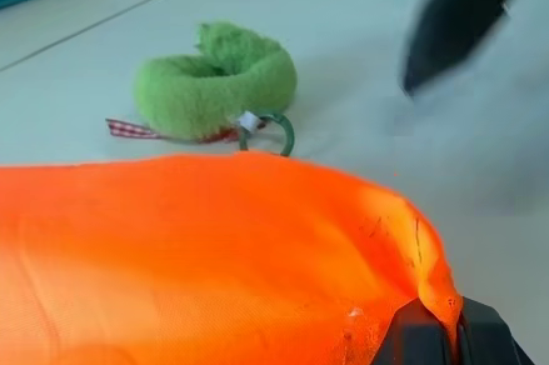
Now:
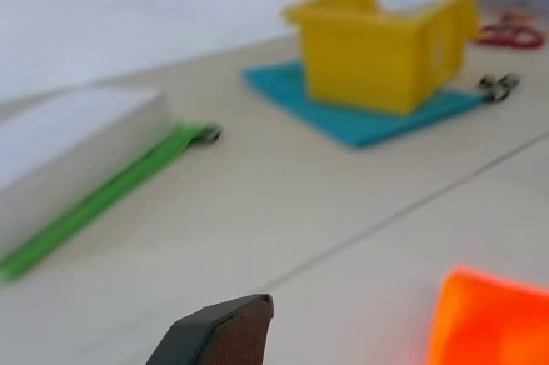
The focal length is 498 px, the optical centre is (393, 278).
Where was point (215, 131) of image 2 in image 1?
out of view
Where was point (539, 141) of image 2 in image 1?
[154, 2]
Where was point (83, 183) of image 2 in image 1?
out of view
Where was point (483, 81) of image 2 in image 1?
out of view
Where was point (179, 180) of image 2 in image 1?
out of view
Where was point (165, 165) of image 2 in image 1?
out of view
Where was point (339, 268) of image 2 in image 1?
out of view
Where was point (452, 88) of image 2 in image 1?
out of view
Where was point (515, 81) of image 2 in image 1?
out of view
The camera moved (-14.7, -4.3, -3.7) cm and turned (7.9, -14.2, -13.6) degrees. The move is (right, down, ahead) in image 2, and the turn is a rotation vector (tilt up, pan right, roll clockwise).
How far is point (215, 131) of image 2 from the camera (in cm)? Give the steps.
Match in image 1: out of view, so can't triangulate
Depth by eye ~ 39.4 cm
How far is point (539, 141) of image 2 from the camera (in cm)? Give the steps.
Match in image 1: (154, 2)
Lens distortion: small
Corrected for the turn = (154, 2) rotated by (-7.9, 14.2, 13.6) degrees = (355, 72)
Parallax in x = 355 - 539 = -184 px
Pixels from centre = 355 - 393 = -38 px
Depth = (focal length * move right - pixels from centre * move ahead) / parallax = (498 * (-14.7) - (-38) * (-3.7)) / (-184) = (-7320.6 - 140.6) / (-184) = -7461.2 / (-184) = 40.5 cm
